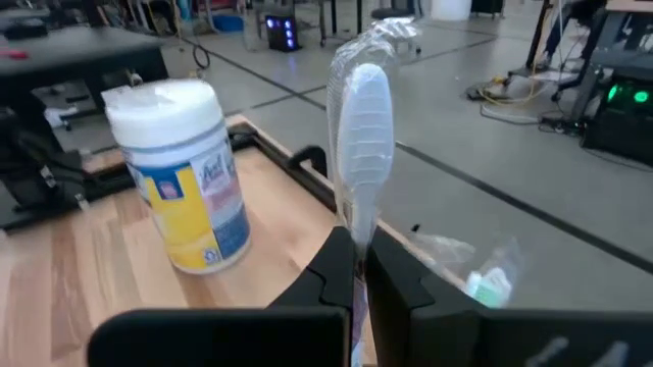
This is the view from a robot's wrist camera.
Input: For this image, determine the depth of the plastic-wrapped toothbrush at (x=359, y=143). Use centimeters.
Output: around 7.9 cm
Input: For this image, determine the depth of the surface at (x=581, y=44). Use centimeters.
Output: around 322.4 cm
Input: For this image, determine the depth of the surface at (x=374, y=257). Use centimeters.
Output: around 8.2 cm
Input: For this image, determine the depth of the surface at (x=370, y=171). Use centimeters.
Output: around 8.2 cm
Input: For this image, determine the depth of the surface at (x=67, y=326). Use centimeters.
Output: around 36.3 cm
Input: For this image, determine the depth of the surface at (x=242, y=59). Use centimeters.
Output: around 464.7 cm
